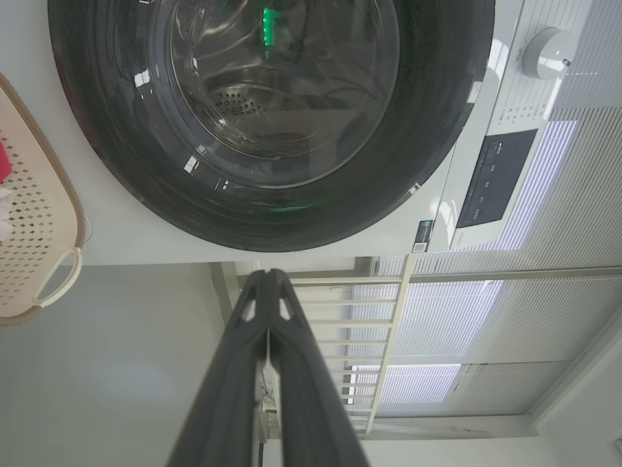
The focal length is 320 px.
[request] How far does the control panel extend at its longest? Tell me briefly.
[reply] Taking its longest dimension, the control panel measures about 146 mm.
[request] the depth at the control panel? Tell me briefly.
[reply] The depth of the control panel is 458 mm.
